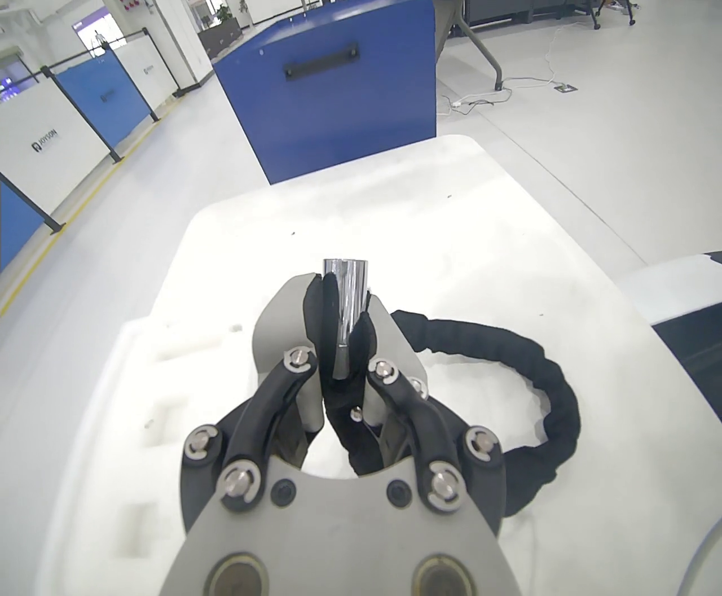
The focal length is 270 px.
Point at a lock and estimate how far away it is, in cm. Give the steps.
Position in the image: (344, 292)
Opposite edges: (345, 259), (345, 378)
Size in pixels = 378 - 259 = 119 px
Physical size ≈ 4.9 cm
Distance from the camera = focal length · physical size / size in pixels = 270 · 4.9 / 119 = 11.1 cm
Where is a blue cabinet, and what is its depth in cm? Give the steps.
Position in the image: (338, 85)
Opposite edges: (235, 112), (434, 54)
Size in pixels = √((434 - 235)² + (112 - 54)²) = 207 px
Physical size ≈ 39.8 cm
Distance from the camera = focal length · physical size / size in pixels = 270 · 39.8 / 207 = 51.9 cm
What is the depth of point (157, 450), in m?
0.25
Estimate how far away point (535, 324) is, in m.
0.26
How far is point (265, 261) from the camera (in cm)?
43.1
